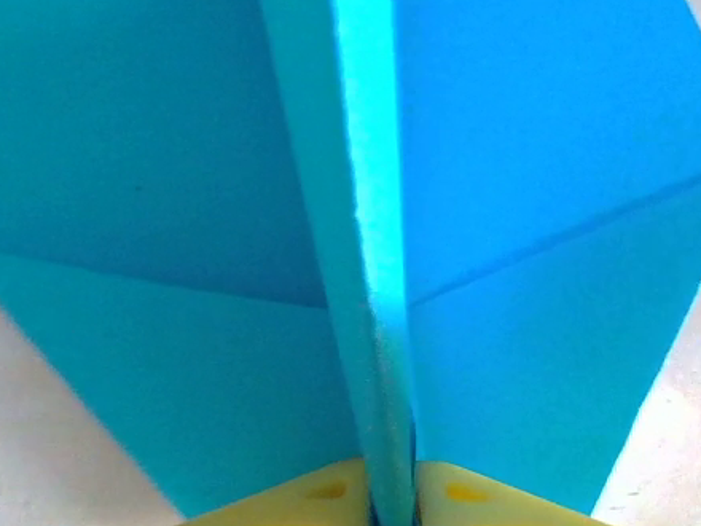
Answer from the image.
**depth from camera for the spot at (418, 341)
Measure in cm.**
It's 9.9 centimeters away.

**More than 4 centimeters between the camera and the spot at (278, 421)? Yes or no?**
Yes.

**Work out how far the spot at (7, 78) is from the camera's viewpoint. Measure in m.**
Roughly 0.092 meters.

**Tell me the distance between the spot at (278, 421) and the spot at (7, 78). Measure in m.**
The distance is about 0.064 meters.

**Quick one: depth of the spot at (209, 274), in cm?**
It's roughly 9.5 centimeters from the lens.

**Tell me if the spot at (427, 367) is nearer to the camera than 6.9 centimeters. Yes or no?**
No.

